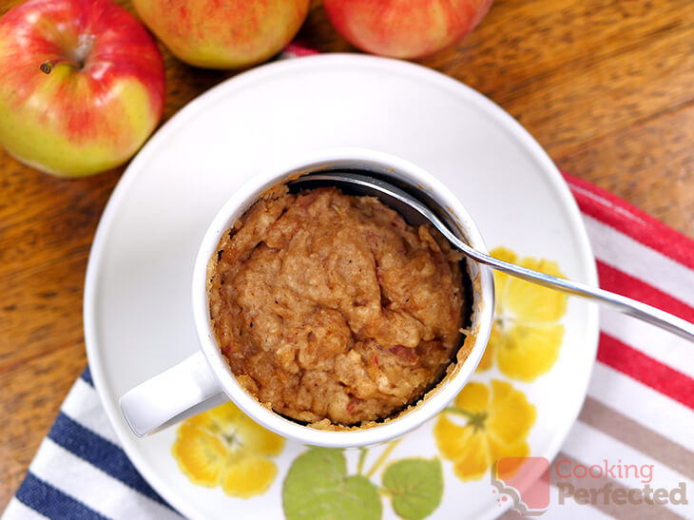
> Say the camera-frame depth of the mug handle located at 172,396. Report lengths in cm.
30.8 cm
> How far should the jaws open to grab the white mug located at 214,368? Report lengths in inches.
3.4 in
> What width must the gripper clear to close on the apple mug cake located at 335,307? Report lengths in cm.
7.5 cm
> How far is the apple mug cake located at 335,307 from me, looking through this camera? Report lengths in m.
0.332 m
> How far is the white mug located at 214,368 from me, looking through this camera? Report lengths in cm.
31.1 cm
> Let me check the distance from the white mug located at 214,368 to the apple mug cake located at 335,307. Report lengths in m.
0.045 m
